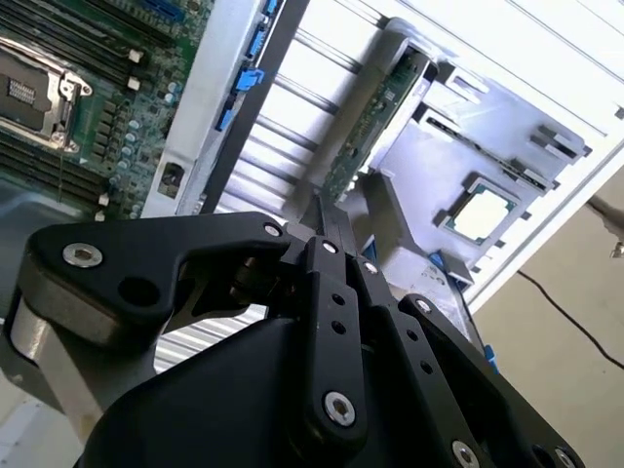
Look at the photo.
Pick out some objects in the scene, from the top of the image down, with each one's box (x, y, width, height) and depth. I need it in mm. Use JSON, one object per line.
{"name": "green circuit board", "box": [0, 0, 213, 219], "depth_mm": 285}
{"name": "black memory module slot", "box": [85, 0, 89, 47], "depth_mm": 292}
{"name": "black memory module slot", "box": [20, 0, 121, 59], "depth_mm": 293}
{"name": "metal server chassis", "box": [205, 0, 419, 312], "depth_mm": 322}
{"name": "metal server chassis", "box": [0, 214, 584, 254], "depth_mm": 69}

